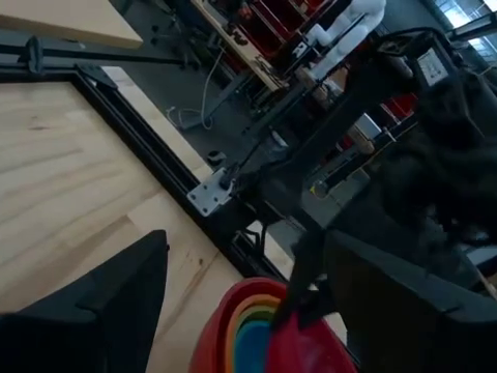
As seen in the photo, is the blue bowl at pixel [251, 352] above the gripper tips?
No.
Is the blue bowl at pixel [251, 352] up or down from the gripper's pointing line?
It's down.
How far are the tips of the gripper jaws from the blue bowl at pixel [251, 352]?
Around 30.8 cm, I'd say.
